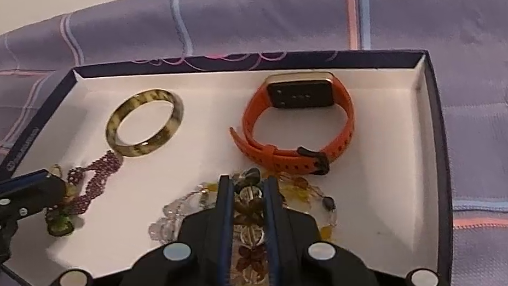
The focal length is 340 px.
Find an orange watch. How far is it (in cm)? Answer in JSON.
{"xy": [290, 91], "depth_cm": 20.8}
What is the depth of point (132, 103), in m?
0.263
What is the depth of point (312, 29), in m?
0.286
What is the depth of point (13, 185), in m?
0.172
